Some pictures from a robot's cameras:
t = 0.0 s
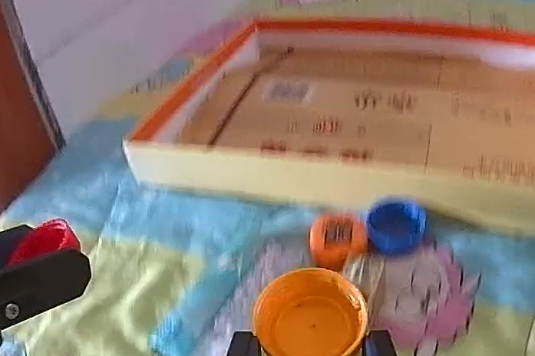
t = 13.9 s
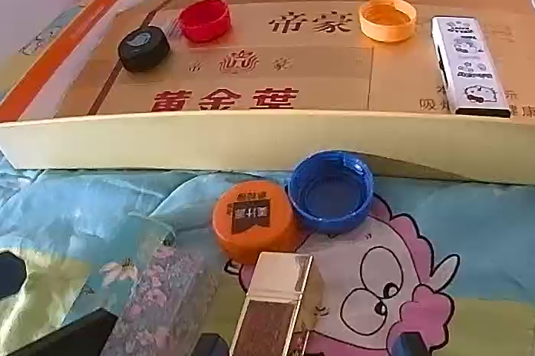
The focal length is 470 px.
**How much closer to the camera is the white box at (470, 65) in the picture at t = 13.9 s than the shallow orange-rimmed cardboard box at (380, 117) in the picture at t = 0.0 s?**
4.8 inches

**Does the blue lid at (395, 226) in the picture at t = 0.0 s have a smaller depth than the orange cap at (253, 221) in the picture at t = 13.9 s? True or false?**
false

